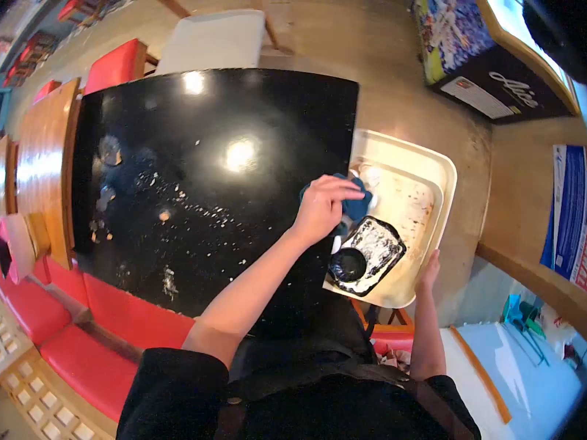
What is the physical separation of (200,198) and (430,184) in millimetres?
528

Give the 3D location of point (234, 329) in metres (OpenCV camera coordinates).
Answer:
(-0.085, 0.161, 0.296)

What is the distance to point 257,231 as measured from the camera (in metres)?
0.440

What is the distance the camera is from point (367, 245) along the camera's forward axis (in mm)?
538

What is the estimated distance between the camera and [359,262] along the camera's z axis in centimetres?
54.9

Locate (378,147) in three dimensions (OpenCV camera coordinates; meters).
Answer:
(0.203, -0.172, 0.489)

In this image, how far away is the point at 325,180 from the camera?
360mm

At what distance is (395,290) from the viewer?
538mm

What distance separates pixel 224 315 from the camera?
290mm

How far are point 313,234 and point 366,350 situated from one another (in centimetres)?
28.5

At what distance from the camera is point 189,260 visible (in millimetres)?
464

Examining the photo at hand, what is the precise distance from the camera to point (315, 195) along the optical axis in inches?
13.37

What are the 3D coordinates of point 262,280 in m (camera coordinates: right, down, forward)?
(-0.046, 0.090, 0.326)

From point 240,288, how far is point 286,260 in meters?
0.082

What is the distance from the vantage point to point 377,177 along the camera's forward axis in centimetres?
49.9
